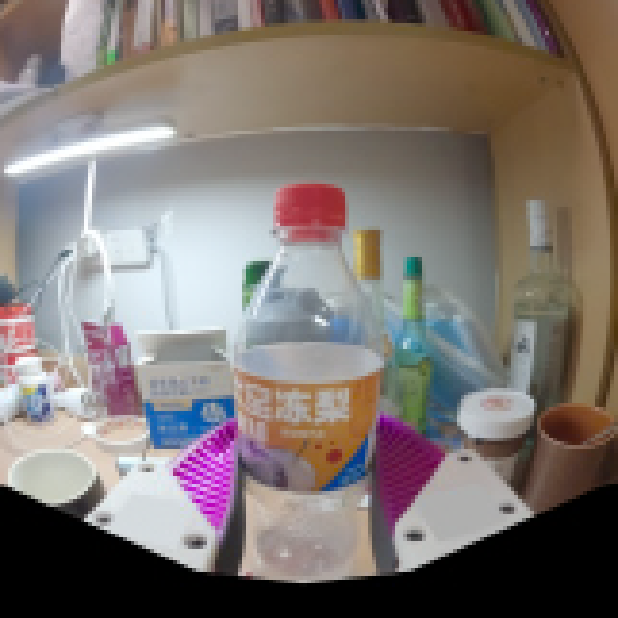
measured depth of the lit strip lamp at pixel (94, 143) - 12.9 in
depth at the shelf at pixel (297, 74) - 12.0 in
the green bottle at pixel (416, 343) depth value - 15.5 in
the tall pale bottle at pixel (543, 305) camera range - 12.5 in
the white lid at pixel (493, 424) camera range - 10.3 in
the surface at (431, 339) minus the surface at (570, 416) depth - 5.1 in
the surface at (527, 485) depth - 9.9 in
